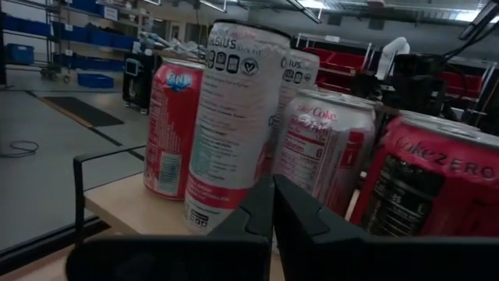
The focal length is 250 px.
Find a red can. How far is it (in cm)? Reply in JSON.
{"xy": [179, 74], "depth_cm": 19.6}
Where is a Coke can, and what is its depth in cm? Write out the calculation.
Pixel: (326, 136)
Edges: (279, 137), (361, 162)
Size in pixels = √((361 - 279)² + (162 - 137)²) = 86 px
Physical size ≈ 5.6 cm
Distance from the camera = focal length × physical size / size in pixels = 250 × 5.6 / 86 = 16.3 cm
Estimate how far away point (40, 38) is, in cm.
360.0
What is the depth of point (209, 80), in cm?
16.4
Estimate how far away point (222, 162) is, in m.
0.177
